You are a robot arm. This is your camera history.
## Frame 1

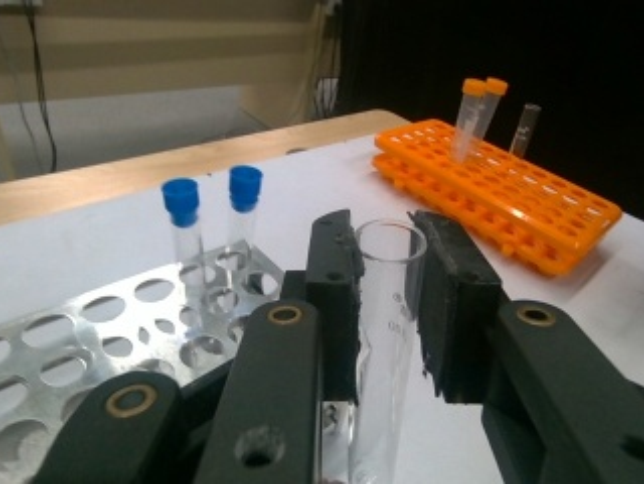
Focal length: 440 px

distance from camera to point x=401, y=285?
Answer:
The z-distance from the camera to point x=401, y=285 is 9.1 cm.
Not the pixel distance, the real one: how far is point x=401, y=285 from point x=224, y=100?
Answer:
The real-world distance between point x=401, y=285 and point x=224, y=100 is approximately 251.8 cm.
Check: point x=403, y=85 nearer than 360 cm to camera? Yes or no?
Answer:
Yes
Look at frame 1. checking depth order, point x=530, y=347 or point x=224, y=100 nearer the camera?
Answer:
Comparing point x=530, y=347 with point x=224, y=100, the nearer to the camera is point x=530, y=347.
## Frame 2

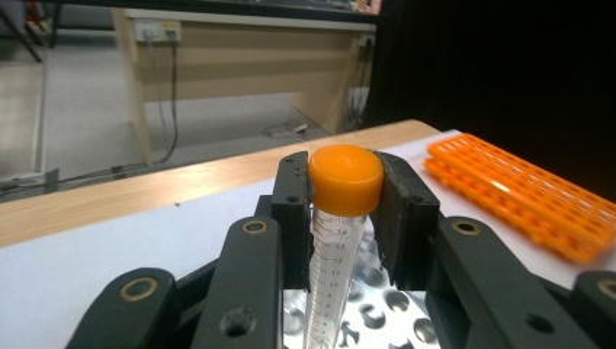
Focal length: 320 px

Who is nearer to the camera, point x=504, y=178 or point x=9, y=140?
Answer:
Depth-wise, of point x=504, y=178 and point x=9, y=140, the nearer is point x=504, y=178.
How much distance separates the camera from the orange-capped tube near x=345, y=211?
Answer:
The camera is separated from the orange-capped tube near x=345, y=211 by 9.7 cm.
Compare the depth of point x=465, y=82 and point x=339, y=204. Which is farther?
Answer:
Of point x=465, y=82 and point x=339, y=204, the one sitting further away is point x=465, y=82.
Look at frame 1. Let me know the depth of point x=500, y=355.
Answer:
Point x=500, y=355 has a depth from the camera of 7.2 cm.
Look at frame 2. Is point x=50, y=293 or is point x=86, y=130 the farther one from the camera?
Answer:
Of point x=50, y=293 and point x=86, y=130, the more remote from the camera is point x=86, y=130.
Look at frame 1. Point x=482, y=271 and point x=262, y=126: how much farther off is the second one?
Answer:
The extra depth of point x=262, y=126 over point x=482, y=271 is 215.4 cm.
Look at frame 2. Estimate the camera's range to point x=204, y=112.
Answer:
By my estimate, point x=204, y=112 is 220.5 cm from the camera.
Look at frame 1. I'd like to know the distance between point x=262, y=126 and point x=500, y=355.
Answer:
Point x=262, y=126 and point x=500, y=355 sit about 227.3 cm from each other.
